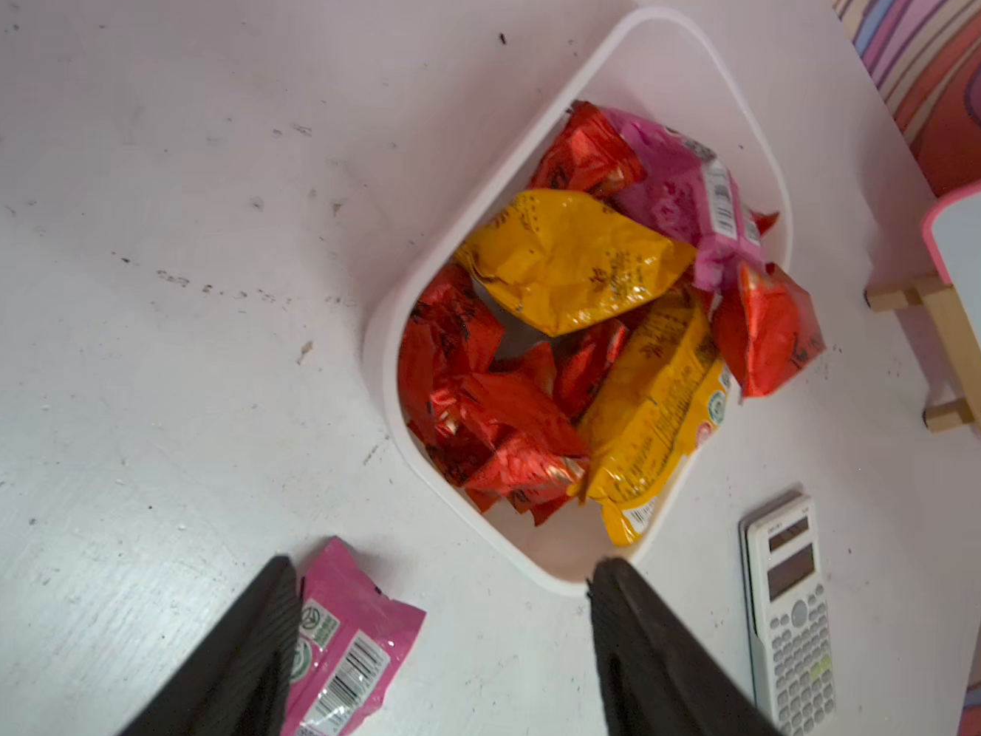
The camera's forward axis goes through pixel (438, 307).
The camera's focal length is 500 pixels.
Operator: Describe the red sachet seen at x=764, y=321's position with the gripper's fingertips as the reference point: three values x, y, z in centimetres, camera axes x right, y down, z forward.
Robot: (13.4, -4.5, 11.2)
